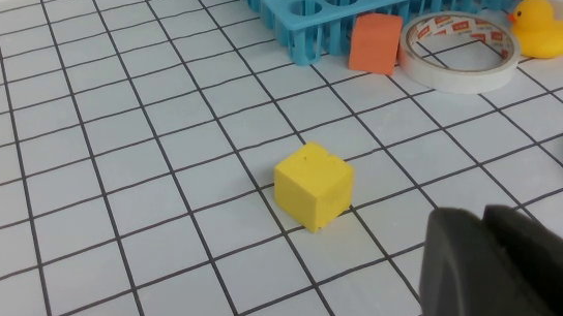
Sliding the yellow cube at (313, 182) over to the orange block at (375, 35) would move it in the image in this vertical direction: up.
Compared with the yellow duck, the orange block at (375, 35) sits to the left in the photo.
In image terms, the vertical direction the tape roll must move to reach the yellow duck is up.
Horizontal move in the image needed to bring the tape roll to the yellow cube at (313, 182): left.
